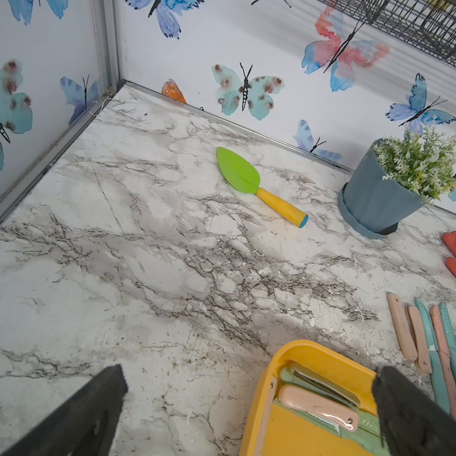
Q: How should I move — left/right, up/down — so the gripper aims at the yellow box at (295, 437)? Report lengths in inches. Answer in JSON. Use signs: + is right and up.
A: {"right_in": 2.2, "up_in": -9.1}
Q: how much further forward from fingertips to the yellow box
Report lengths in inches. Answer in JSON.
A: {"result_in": 3.7}
